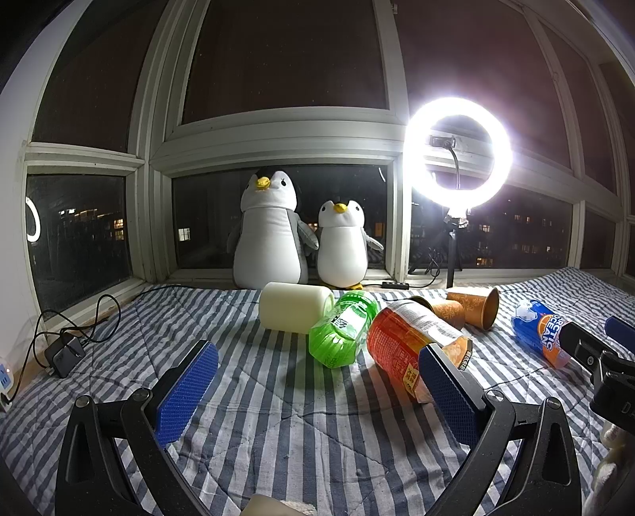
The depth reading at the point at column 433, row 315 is 23.2 cm.
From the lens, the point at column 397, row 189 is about 58.1 cm away.
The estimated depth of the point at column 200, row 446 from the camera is 15.1 cm.
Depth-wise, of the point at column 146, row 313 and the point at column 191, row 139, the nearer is the point at column 146, row 313.
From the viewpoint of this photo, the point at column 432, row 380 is 8.8 cm away.
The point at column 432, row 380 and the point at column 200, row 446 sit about 19.3 cm from each other.
